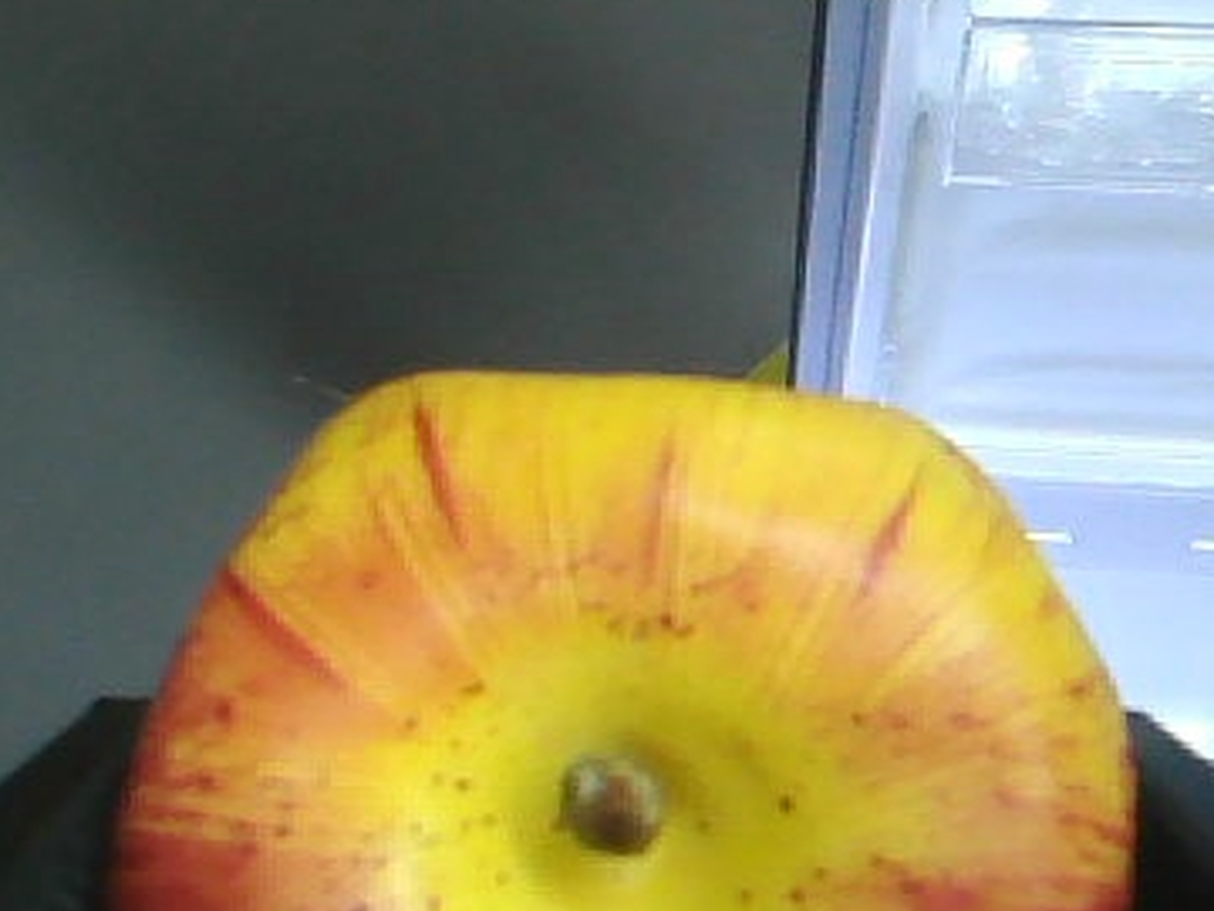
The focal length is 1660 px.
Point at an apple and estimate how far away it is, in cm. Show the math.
Location: (628, 814)
Edges: (119, 823), (1131, 823)
Apparent size = 1131 − 119 = 1012 px
Real size ≈ 6.1 cm
Depth = focal length × real size ÷ apparent size = 1660 × 6.1 ÷ 1012 = 10.0 cm
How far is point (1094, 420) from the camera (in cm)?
88.3
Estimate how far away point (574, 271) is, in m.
1.578
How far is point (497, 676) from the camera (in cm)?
10.3
